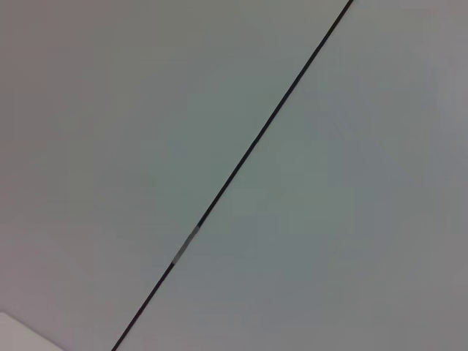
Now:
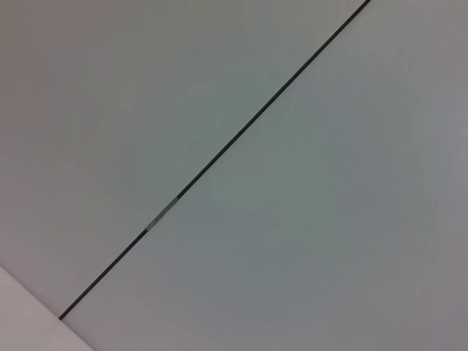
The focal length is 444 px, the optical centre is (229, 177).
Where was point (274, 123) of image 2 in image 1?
[288, 127]
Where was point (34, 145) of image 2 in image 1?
[40, 196]
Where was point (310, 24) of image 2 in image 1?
[309, 13]
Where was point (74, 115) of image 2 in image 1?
[76, 156]
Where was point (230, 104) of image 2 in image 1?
[237, 115]
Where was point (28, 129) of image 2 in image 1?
[30, 179]
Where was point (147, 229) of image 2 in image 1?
[173, 262]
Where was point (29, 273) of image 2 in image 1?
[59, 330]
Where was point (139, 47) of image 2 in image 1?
[130, 72]
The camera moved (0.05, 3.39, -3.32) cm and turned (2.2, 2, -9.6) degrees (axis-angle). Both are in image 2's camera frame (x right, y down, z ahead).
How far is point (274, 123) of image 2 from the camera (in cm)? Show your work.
Match in image 1: (288, 127)
Lens distortion: small
Corrected for the turn = (288, 127) rotated by (-2.2, -2, 9.6) degrees = (278, 153)
Parallax in y = 153 - 123 = 30 px
Pixels from centre = 153 - 177 = -24 px
Depth = (focal length * move down - pixels from centre * move ahead) / parallax = (444 * 3.39 - (-24) * (-3.32)) / 30 = (1505.16 - 79.68) / 30 = 1425.48 / 30 = 47.5 cm
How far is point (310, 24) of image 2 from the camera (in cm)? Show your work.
Match in image 1: (309, 13)
Lens distortion: small
Corrected for the turn = (309, 13) rotated by (-2.2, -2, 9.6) degrees = (317, 47)
Parallax in y = 47 - 24 = 23 px
Pixels from centre = 47 - 177 = -130 px
Depth = (focal length * move down - pixels from centre * move ahead) / parallax = (444 * 3.39 - (-130) * (-3.32)) / 23 = (1505.16 - 431.6) / 23 = 1073.56 / 23 = 46.7 cm
